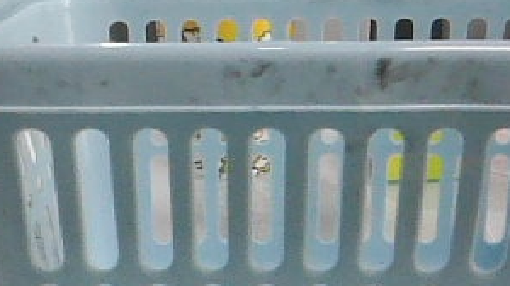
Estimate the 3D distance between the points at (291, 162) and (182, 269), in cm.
5.5
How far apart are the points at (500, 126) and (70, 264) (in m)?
0.151
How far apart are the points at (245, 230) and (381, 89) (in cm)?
7.2
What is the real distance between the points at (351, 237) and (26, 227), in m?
0.111
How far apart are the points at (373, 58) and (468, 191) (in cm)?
6.4
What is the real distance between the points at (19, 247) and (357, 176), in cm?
11.9
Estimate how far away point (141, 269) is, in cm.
29.3
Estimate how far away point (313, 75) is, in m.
0.240
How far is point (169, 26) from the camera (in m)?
0.447
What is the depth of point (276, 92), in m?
0.242
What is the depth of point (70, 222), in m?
0.284
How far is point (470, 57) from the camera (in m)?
0.238
